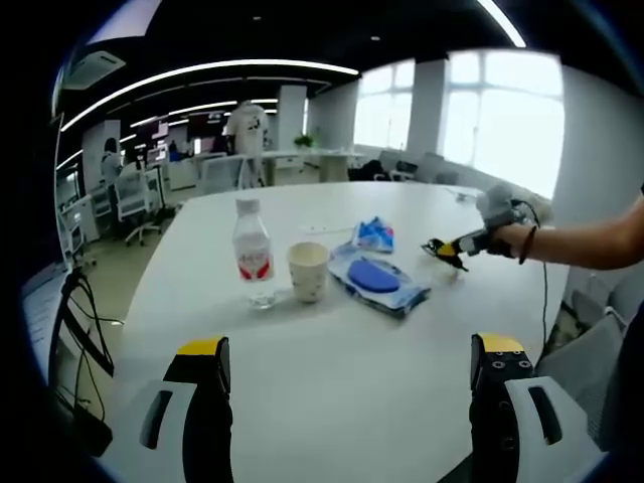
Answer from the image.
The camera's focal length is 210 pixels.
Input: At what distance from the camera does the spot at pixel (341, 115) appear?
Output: ~450.7 centimetres
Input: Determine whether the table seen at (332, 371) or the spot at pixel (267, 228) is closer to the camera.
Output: the table seen at (332, 371)
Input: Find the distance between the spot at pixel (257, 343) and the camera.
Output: ~26.3 centimetres
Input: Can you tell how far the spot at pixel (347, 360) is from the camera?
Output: ~25.5 centimetres
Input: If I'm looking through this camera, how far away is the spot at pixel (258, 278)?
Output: ~28.8 centimetres
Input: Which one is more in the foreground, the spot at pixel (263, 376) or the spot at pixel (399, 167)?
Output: the spot at pixel (263, 376)
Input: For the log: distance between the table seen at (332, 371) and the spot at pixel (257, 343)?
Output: ~11.2 centimetres
